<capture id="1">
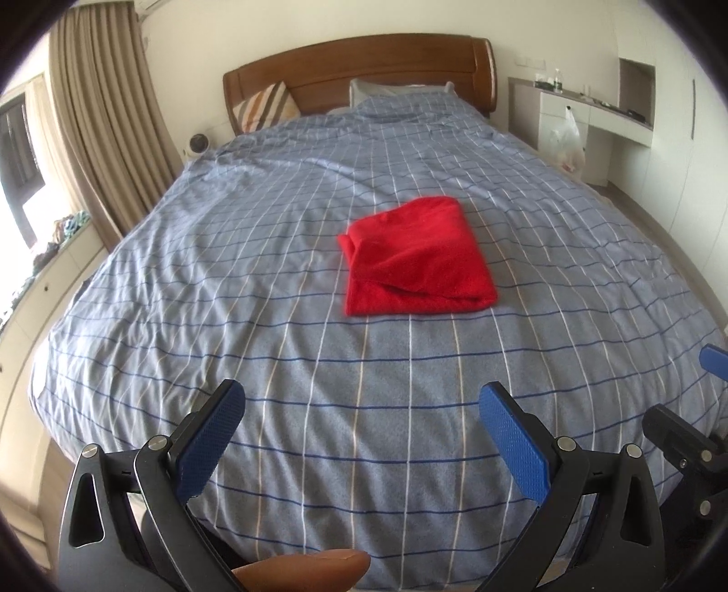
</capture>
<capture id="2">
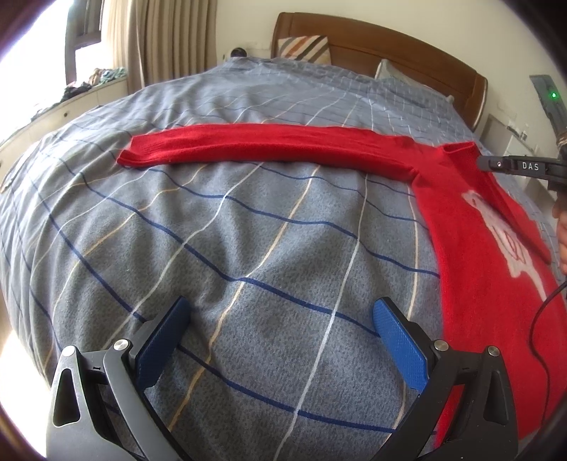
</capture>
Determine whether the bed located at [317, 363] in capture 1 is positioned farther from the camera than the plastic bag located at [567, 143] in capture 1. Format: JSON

{"estimate": false}

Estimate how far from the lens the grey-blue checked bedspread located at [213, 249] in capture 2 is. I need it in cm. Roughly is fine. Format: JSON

{"estimate_cm": 12}

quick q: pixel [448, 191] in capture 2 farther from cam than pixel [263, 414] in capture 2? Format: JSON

{"estimate": true}

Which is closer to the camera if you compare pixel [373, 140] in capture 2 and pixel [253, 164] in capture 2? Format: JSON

{"estimate": "pixel [253, 164] in capture 2"}

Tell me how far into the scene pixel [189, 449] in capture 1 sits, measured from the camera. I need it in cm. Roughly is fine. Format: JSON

{"estimate_cm": 6}

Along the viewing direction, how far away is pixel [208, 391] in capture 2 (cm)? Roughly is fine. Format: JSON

{"estimate_cm": 7}

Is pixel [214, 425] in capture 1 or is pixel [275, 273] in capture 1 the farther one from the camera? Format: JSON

{"estimate": "pixel [275, 273] in capture 1"}

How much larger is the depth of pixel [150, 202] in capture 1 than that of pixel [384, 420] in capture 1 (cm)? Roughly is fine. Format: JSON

{"estimate_cm": 138}

